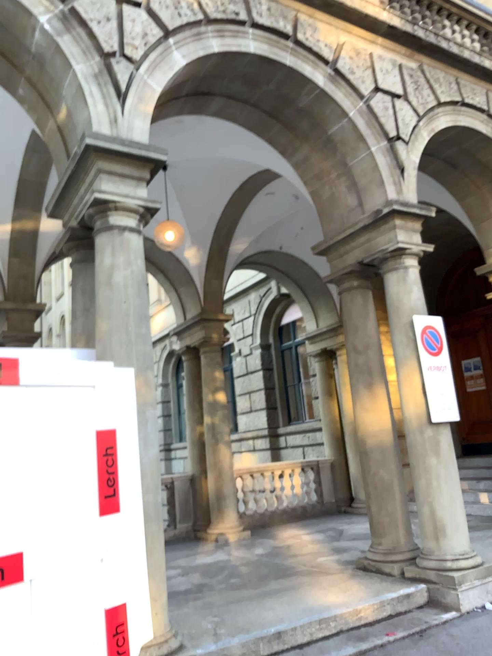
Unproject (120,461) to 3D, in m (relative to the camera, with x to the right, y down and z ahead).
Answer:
(-0.76, 0.85, 3.36)

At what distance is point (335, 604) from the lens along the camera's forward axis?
442 centimetres

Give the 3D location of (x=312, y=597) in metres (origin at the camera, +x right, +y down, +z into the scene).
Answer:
(0.57, 2.31, 4.60)

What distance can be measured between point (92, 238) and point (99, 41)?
5.01ft

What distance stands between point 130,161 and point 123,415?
182cm

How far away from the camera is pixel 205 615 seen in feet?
14.0

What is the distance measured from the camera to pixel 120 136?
4.05 m

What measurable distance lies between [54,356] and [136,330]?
2.40 ft

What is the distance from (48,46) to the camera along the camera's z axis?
4.20 metres

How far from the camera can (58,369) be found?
3164mm

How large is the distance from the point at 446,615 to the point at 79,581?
3.11 metres

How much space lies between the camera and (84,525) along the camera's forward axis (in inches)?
122

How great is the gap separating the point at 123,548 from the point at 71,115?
340 cm

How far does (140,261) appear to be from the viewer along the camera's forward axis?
3.95m

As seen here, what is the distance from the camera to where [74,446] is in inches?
125

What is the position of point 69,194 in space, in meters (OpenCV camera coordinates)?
(-1.44, -1.04, 4.52)

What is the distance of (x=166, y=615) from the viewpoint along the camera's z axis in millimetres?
4199
